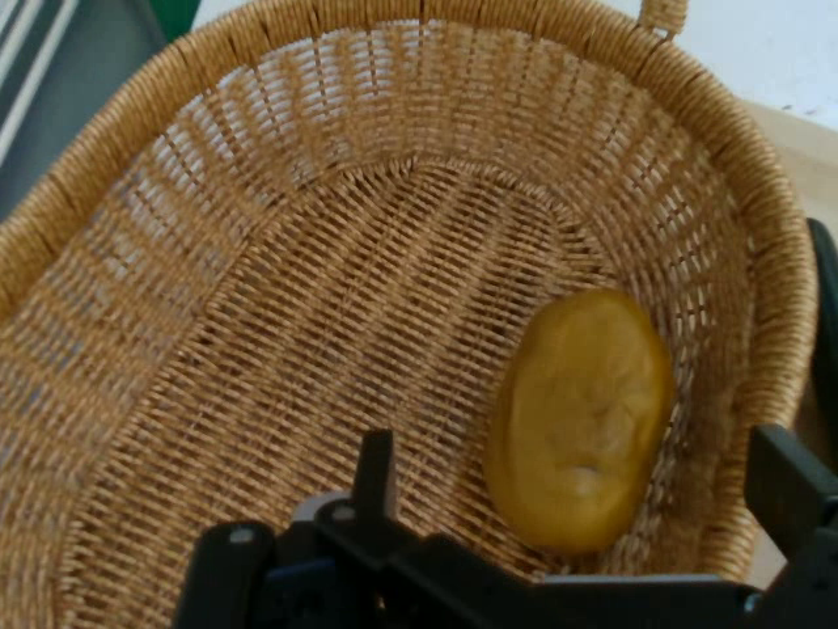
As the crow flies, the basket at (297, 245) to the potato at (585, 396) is 15.7cm.
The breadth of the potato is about 5.2cm.
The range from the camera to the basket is 35.1cm.
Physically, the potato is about 9.0cm in length.
